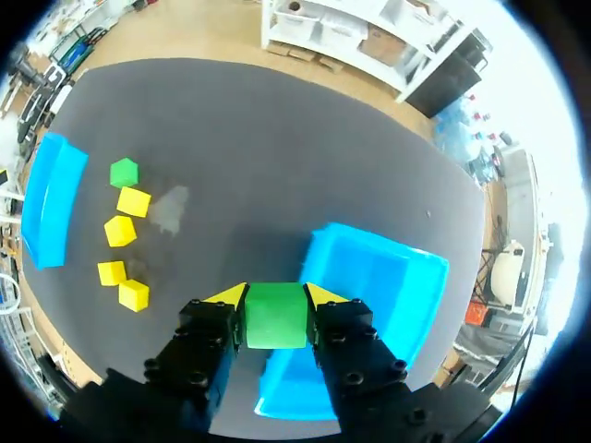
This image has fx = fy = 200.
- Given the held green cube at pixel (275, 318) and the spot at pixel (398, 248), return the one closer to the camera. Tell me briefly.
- The held green cube at pixel (275, 318) sits closer.
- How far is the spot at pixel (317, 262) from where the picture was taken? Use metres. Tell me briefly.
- About 0.152 metres from the camera.
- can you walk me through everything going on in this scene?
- a black gripper is holding a green cube over a dark grey table with two blue bins on it. four yellow cubes and another green cube sit on the left side of the table. around the table there's a cluttered room with a white shelf at the top and a bright area on the right.
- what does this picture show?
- it shows a gripper holding a green cube above a grey table with blue bins and some yellow and green cubes.
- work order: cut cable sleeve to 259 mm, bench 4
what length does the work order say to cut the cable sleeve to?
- it says to cut the cable sleeve to 259 mm.
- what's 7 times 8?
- it's 56
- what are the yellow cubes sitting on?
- the yellow cubes are sitting on the dark grey table.
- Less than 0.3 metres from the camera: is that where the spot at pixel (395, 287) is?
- Yes.
